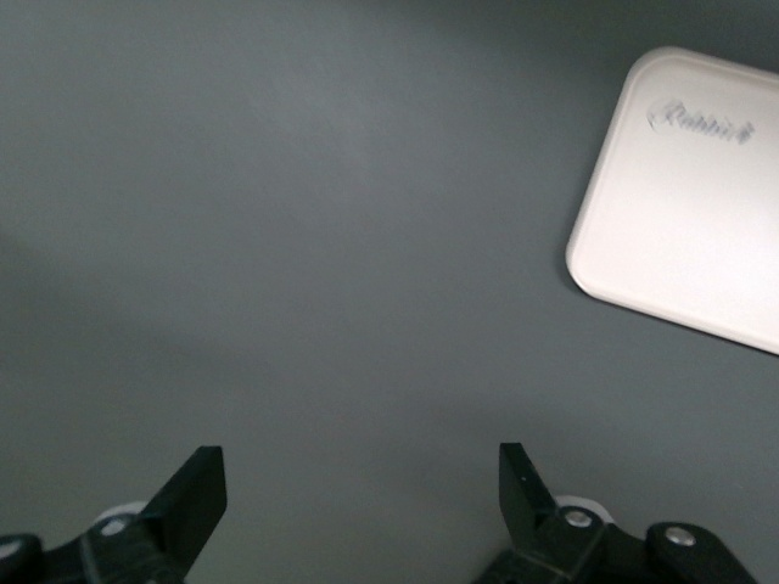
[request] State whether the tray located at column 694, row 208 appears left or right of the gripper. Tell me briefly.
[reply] Looks like right.
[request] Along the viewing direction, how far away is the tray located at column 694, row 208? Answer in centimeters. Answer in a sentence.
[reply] The depth is 41.7 cm.
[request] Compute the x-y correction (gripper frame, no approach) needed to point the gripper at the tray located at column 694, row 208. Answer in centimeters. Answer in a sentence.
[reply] Move the gripper 27.9 cm to the right and 11.9 cm up.
